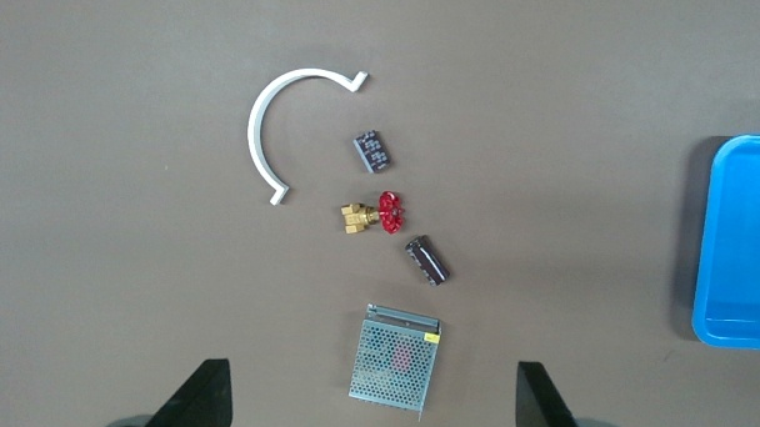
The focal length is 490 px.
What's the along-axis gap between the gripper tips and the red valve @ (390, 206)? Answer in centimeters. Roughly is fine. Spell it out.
Forty-two centimetres.
